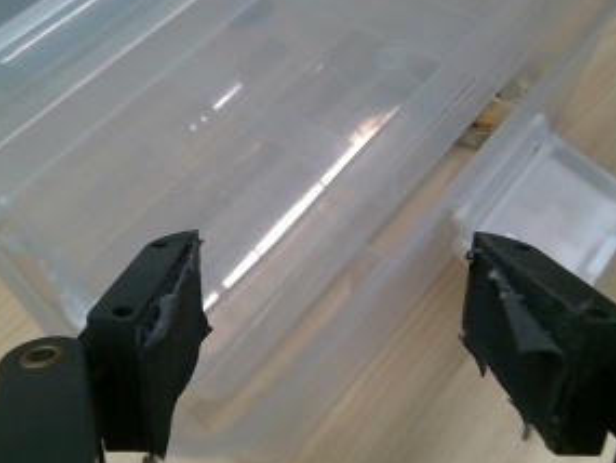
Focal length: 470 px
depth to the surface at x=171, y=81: 37.0 centimeters.
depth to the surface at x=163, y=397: 7.7 centimeters.
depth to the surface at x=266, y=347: 25.7 centimeters.
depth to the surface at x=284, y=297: 27.1 centimeters.
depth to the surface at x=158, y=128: 34.6 centimeters.
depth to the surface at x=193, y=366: 9.4 centimeters.
